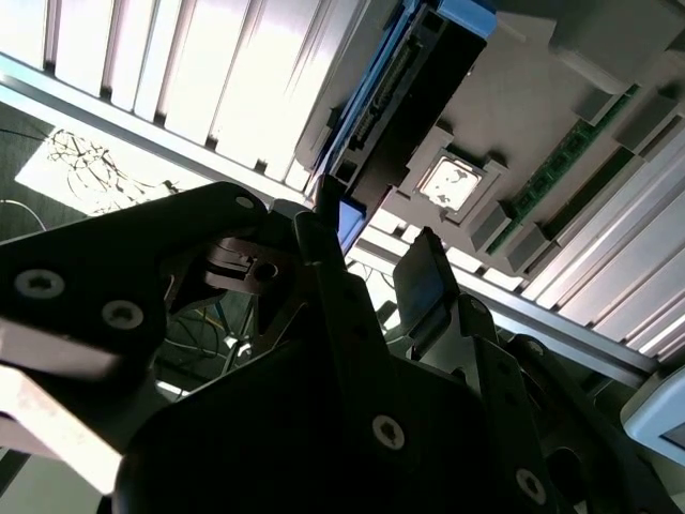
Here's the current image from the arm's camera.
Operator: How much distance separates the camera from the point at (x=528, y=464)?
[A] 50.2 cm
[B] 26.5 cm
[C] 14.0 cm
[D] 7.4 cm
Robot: D
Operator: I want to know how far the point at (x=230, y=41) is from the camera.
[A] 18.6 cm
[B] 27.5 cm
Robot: B
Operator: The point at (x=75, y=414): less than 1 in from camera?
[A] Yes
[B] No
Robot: B
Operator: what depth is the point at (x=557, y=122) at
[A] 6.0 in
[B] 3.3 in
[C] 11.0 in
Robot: C
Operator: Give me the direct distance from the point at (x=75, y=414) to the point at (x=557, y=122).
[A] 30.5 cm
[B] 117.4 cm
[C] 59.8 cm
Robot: A
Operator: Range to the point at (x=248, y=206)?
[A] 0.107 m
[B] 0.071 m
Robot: A
